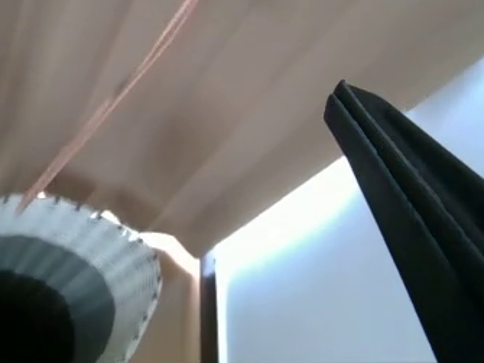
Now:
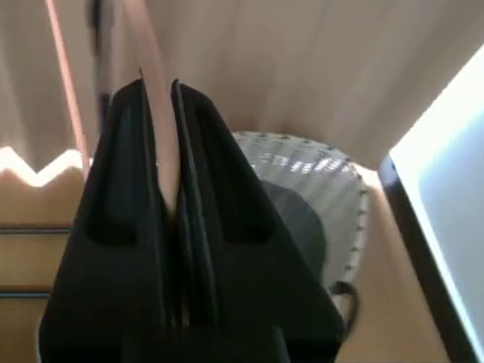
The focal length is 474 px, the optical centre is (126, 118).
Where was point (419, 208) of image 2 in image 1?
[221, 310]
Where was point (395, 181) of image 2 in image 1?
[211, 276]
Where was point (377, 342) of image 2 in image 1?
out of view
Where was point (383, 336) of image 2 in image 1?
out of view
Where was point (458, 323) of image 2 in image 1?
out of view
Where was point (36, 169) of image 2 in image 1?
out of view
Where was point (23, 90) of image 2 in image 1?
out of view
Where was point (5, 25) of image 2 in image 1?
out of view
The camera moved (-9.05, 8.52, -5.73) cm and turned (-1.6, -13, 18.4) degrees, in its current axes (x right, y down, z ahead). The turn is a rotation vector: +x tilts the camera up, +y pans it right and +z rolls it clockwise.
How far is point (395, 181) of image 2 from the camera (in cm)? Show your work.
Match in image 1: (211, 276)
Lens distortion: small
Corrected for the turn = (211, 276) rotated by (1.6, 13, -18.4) degrees = (374, 219)
Parallax in y = 219 - 181 = 38 px
Pixels from centre = 219 - 118 = 101 px
Depth = (focal length · move down - pixels from centre · move ahead) / parallax = (474 · 8.52 - 101 · (-5.73)) / 38 = (4038.48 - (-578.73)) / 38 = 4617.21 / 38 = 121.5 cm
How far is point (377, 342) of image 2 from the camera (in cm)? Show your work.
Match in image 1: out of view, so can't triangulate
Estimated depth ≈ 102.1 cm
